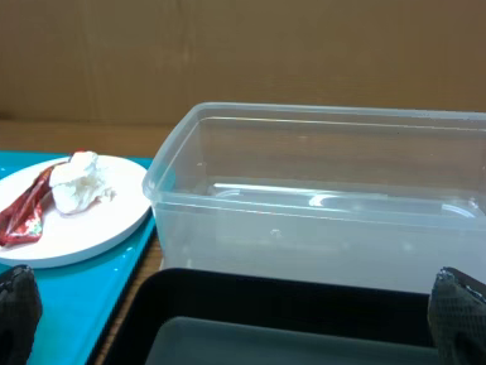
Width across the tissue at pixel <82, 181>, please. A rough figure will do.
Around 0.06 m.

